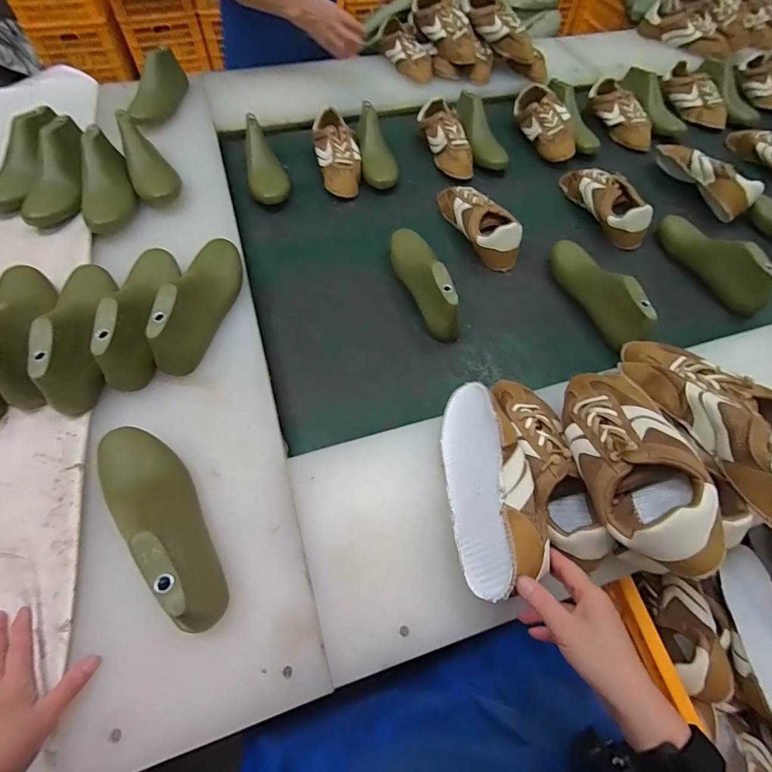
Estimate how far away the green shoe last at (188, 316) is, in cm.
59.6
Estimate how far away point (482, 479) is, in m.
0.45
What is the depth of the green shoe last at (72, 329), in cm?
56.3
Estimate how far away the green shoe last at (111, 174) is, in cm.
73.3
